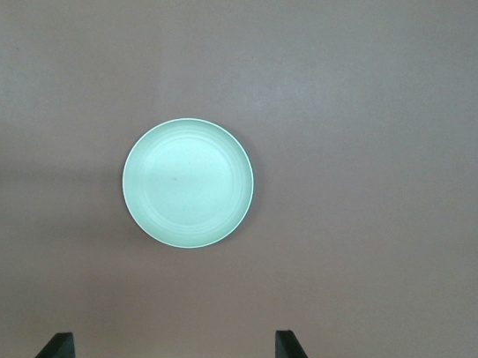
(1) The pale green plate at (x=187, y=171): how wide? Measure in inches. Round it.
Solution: 9 in
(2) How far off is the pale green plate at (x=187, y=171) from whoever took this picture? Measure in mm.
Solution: 596 mm
